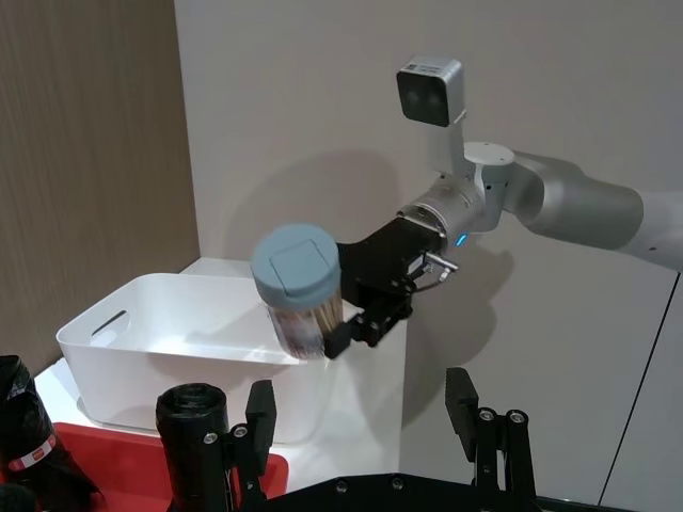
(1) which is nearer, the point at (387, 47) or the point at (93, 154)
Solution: The point at (93, 154).
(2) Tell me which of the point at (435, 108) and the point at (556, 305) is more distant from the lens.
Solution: The point at (556, 305).
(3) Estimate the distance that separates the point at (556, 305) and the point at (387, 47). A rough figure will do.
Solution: 65 cm.
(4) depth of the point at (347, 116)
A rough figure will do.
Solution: 83 cm.
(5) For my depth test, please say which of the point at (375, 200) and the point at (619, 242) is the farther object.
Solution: The point at (375, 200).
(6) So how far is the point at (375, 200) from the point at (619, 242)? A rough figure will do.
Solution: 53 cm.
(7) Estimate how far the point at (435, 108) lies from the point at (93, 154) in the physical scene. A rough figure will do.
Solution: 56 cm.
